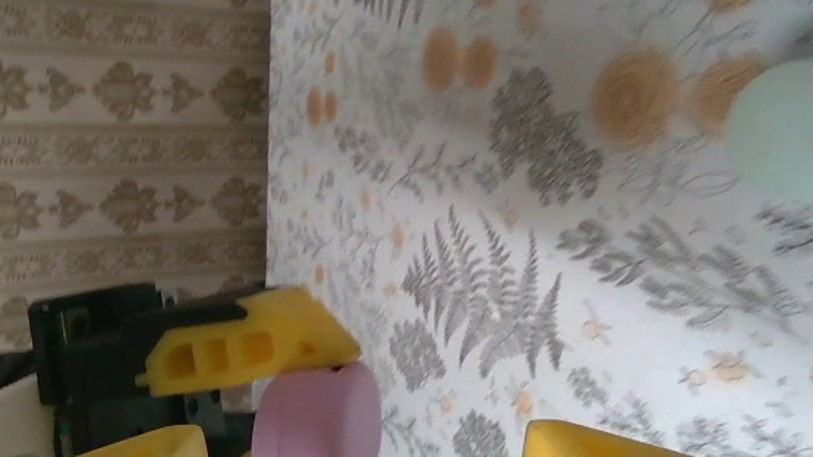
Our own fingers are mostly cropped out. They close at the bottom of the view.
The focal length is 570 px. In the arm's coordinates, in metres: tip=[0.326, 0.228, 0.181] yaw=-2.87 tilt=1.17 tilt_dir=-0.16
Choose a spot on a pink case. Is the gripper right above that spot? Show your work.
Pink case: pixel (317, 425)
Spot straight below the gripper: right of the picture
Offset right in the picture ≈ -0.061 m
Offset up in the picture ≈ -0.020 m
Picture right, in the arm's axes = (cos(yaw), sin(yaw)) = (cos(-2.87), sin(-2.87)) = (-0.963, -0.268)
Picture up, in the arm's axes = (-sin(yaw), cos(yaw)) = (0.268, -0.963)
Move = offset right × picture right + offset up × picture up = -0.061 × (-0.963, -0.268) + (-0.020) × (0.268, -0.963) = (0.053, 0.036) m
Goal = tip + move = (0.326, 0.228) + (0.053, 0.036) = (0.379, 0.264) m
Length of the move = √(0.053² + 0.036²) = 0.064 m
Lined up (within 0.02 m)? 0.064 ≥ 0.02, so no
